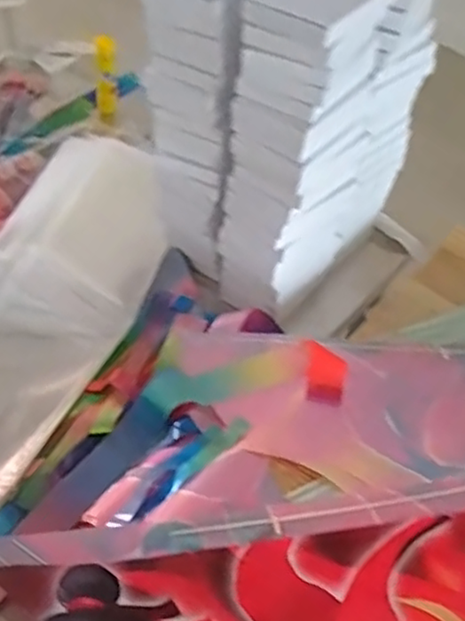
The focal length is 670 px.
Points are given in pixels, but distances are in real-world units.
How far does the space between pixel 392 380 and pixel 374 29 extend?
1.112ft

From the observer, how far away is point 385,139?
0.805 meters

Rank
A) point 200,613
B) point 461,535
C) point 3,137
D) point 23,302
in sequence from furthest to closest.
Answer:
point 3,137 → point 23,302 → point 461,535 → point 200,613

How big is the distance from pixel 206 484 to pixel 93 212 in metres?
0.441

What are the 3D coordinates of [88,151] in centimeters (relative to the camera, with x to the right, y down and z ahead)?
(-20.8, -22.5, 98.3)

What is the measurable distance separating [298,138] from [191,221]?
0.265 metres

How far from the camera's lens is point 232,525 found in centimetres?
58.5

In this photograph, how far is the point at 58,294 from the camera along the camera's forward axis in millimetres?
788

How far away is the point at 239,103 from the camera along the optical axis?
0.673 metres

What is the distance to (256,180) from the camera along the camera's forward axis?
70.9cm

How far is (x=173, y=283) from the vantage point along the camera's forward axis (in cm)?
87.4

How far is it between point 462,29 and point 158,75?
6.575 ft

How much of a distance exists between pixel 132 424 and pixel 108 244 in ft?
0.962

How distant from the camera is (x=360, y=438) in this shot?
660 mm

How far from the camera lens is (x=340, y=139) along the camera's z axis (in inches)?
27.58

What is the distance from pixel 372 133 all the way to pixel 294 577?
0.479 m

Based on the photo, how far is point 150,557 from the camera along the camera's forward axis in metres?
0.558

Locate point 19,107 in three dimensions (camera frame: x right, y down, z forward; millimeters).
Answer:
(-328, -307, 1056)

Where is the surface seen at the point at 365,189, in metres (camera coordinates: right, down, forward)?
(0.157, -0.140, 0.825)

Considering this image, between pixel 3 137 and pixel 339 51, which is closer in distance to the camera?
pixel 339 51

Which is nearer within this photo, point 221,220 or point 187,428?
point 187,428

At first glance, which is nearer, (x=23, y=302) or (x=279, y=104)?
(x=279, y=104)

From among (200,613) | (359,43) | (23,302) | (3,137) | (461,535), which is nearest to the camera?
(200,613)
